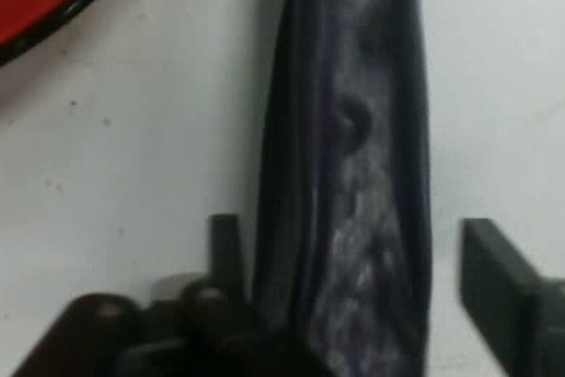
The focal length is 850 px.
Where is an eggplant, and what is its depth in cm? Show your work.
Pixel: (358, 50)
Opposite edges: (272, 82), (426, 90)
Apparent size = sqrt((426 - 272)**2 + (90 - 82)**2) = 154 px
Actual size ~ 4.1 cm
Depth = focal length * actual size / apparent size = 850 * 4.1 / 154 = 22.6 cm
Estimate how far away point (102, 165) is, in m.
0.241
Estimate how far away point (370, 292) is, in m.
0.204
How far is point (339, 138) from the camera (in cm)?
21.8
